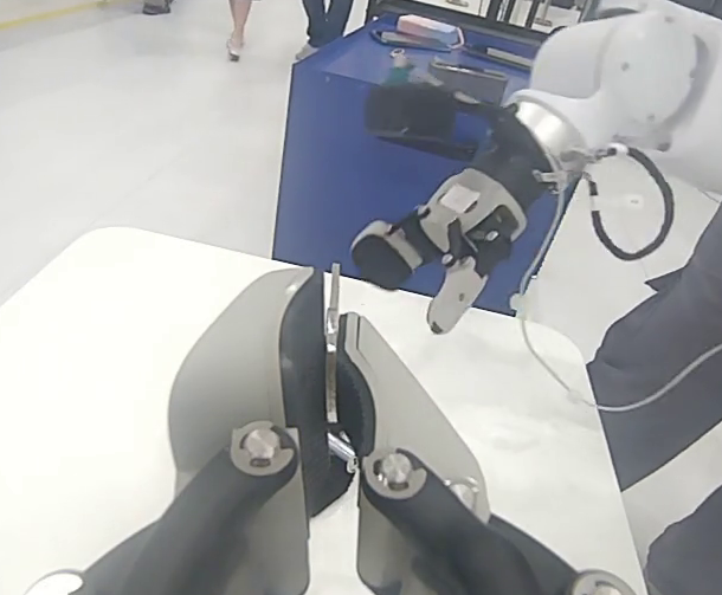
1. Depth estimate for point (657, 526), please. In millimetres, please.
I'd say 1255 millimetres.
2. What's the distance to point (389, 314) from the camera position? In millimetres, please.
Depth: 647 millimetres.
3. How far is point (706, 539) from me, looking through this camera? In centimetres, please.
The camera is 82.7 centimetres from point (706, 539).
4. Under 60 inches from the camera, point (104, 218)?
No
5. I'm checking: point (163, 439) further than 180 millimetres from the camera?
Yes
